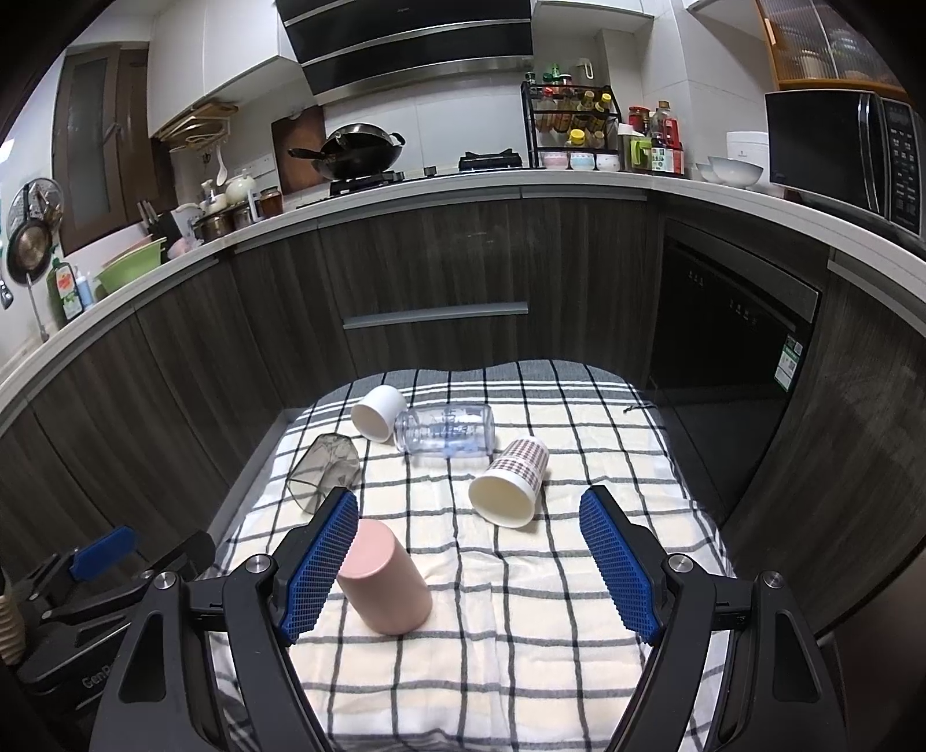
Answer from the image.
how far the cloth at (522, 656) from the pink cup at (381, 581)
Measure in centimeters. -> 14.3
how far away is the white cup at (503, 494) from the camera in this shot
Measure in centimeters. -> 35.0
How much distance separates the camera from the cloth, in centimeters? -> 24.6
